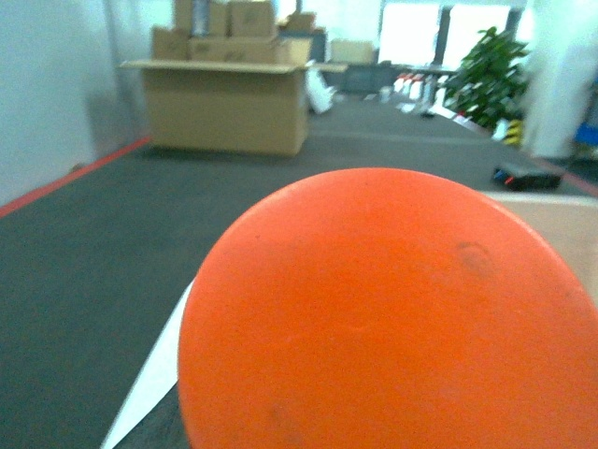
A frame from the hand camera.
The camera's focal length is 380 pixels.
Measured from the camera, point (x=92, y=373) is 14.8 inches away.
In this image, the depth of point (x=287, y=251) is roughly 2.7 inches.
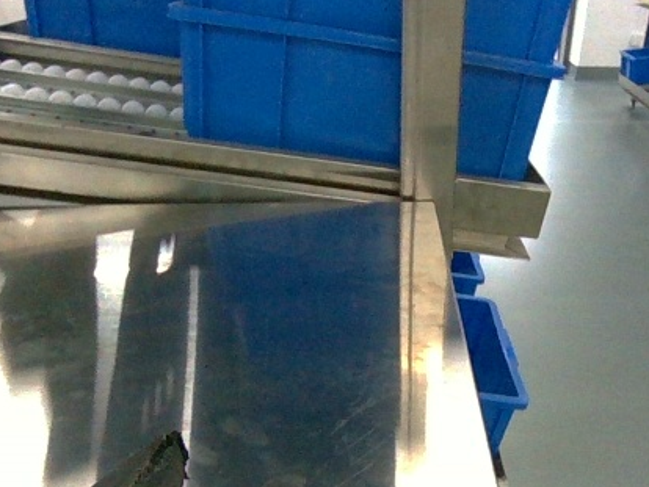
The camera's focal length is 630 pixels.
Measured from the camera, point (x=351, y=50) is 30.9 inches away.
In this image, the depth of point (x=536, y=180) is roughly 32.5 inches.
